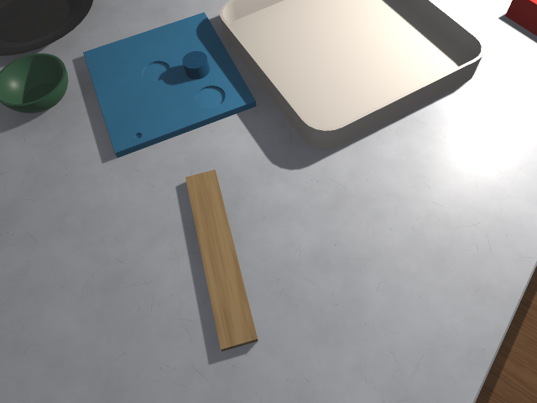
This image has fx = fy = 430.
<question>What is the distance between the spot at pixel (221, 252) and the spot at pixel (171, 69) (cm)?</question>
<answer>About 27.1 cm.</answer>
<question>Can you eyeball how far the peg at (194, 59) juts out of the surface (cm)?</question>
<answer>About 1.8 cm.</answer>
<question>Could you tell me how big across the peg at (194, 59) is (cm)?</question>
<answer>About 3.1 cm.</answer>
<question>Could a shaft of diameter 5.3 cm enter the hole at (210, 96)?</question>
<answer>No.</answer>
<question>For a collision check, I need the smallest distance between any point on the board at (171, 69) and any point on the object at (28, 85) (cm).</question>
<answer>About 2.7 cm.</answer>
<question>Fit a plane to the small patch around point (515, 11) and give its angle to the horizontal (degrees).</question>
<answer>About 90 degrees.</answer>
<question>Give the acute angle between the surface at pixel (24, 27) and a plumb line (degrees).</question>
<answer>About 90 degrees.</answer>
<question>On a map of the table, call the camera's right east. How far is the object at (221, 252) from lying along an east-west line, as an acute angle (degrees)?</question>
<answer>About 75 degrees.</answer>
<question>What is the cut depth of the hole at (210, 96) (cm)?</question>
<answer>About 0.3 cm.</answer>
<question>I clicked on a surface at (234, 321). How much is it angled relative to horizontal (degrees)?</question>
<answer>About 0 degrees.</answer>
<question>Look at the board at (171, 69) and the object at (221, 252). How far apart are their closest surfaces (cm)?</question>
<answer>About 6.7 cm.</answer>
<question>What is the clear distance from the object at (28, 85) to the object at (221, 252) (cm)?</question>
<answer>About 20.1 cm.</answer>
